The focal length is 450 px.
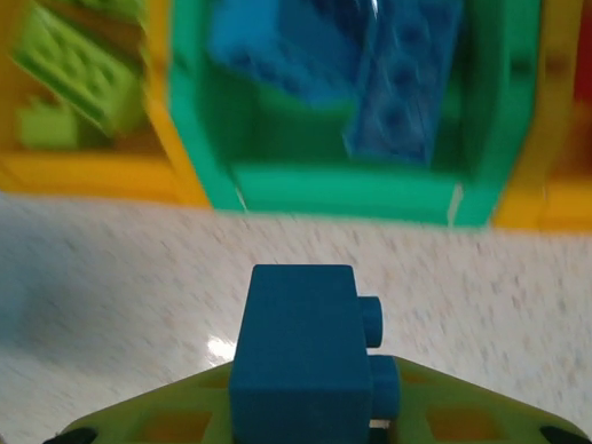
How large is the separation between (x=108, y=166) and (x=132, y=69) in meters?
0.049

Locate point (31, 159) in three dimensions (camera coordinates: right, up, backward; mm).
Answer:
(-127, 30, -217)

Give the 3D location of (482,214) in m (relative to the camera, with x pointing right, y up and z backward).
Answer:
(0.073, 0.003, -0.174)

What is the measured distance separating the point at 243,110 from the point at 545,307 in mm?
172

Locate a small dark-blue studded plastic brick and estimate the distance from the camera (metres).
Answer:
[300,359], 0.069 metres

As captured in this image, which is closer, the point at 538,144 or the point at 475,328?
the point at 538,144

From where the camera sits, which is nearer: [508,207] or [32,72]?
[508,207]

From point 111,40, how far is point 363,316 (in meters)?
0.220

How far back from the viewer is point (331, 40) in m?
0.171

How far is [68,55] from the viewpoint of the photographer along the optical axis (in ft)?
0.712

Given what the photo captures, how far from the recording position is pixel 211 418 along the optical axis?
6.8 centimetres

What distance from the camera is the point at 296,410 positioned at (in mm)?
66

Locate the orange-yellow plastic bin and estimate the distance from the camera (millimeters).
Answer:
(89,175), 214 millimeters

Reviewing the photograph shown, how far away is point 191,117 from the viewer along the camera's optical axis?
0.161 m

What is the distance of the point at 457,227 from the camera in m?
0.185

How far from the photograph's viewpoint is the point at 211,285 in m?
0.252

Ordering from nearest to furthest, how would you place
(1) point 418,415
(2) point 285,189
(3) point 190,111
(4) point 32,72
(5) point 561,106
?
(1) point 418,415 < (5) point 561,106 < (3) point 190,111 < (2) point 285,189 < (4) point 32,72

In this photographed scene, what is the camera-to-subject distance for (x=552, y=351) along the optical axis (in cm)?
21.4
